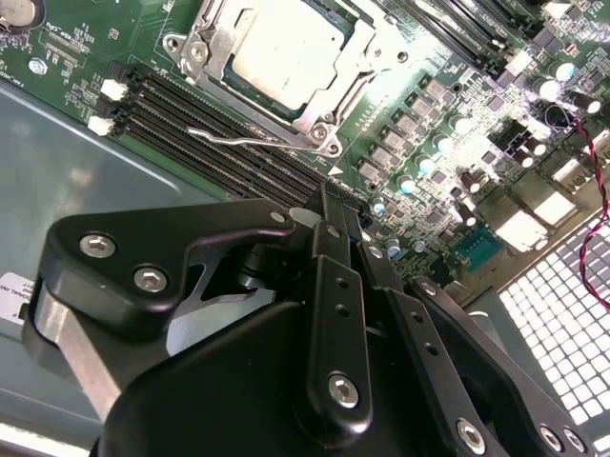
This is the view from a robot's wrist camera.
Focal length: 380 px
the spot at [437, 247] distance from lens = 23.7 centimeters
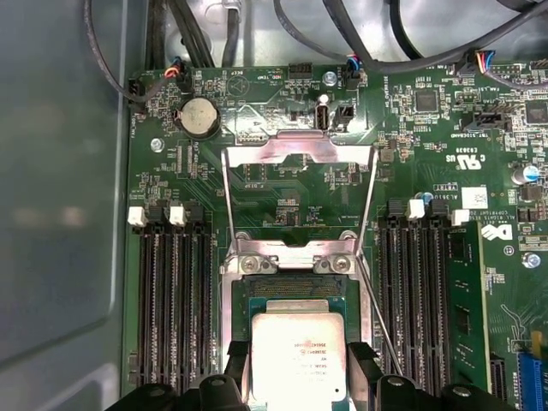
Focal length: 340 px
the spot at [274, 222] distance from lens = 17.8 centimeters
